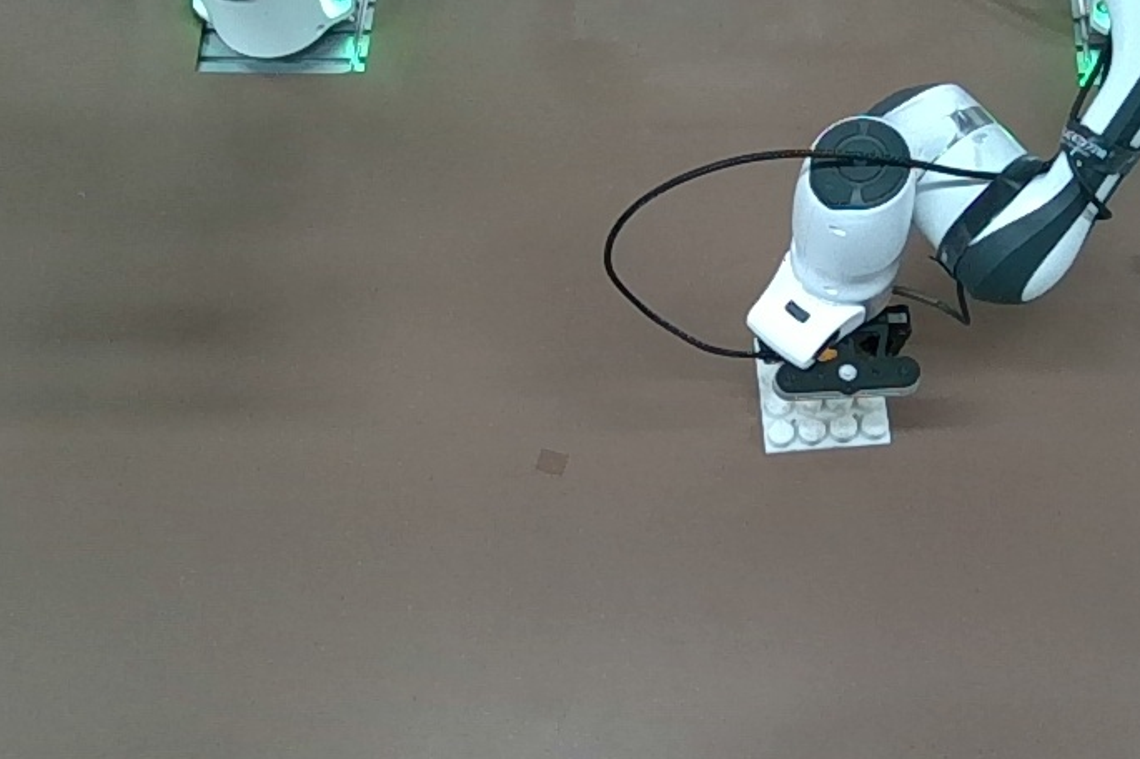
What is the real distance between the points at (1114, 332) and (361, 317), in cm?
80.2
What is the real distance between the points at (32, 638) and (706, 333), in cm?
72.8
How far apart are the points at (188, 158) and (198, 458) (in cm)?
36.3
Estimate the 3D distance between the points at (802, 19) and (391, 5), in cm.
49.0
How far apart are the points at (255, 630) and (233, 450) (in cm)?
19.1
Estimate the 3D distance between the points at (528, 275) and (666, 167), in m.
0.198
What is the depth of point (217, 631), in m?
1.053
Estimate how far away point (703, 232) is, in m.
1.196
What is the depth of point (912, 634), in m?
1.052
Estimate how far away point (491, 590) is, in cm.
106.7
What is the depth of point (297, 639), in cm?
105.1
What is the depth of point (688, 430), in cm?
112.2
